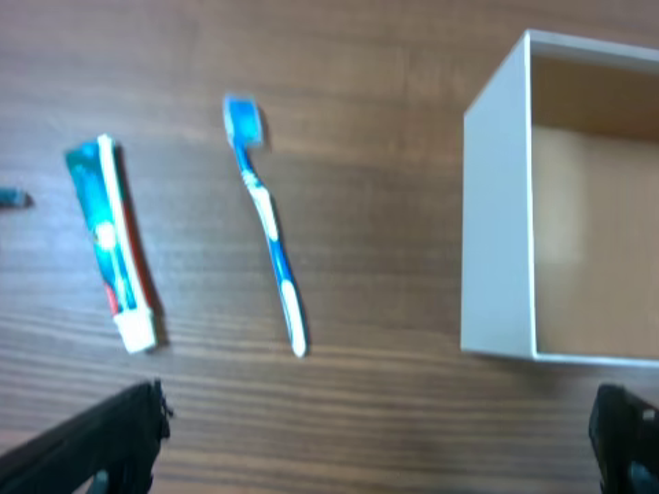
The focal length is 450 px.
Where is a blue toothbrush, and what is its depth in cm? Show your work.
Location: (243, 124)
Edges: (237, 97), (292, 350)
Apparent size = sqrt((292 - 237)^2 + (350 - 97)^2) = 259 px
Actual size: about 18.3 cm
Distance from the camera = focal length * actual size / apparent size = 450 * 18.3 / 259 = 31.8 cm
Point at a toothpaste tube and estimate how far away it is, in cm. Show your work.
Location: (91, 159)
Edges: (88, 142), (134, 351)
Apparent size = sqrt((134 - 88)^2 + (351 - 142)^2) = 214 px
Actual size: about 14.3 cm
Distance from the camera = focal length * actual size / apparent size = 450 * 14.3 / 214 = 30.1 cm
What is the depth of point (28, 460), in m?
0.06
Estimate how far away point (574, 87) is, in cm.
30.1
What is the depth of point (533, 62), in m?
0.28
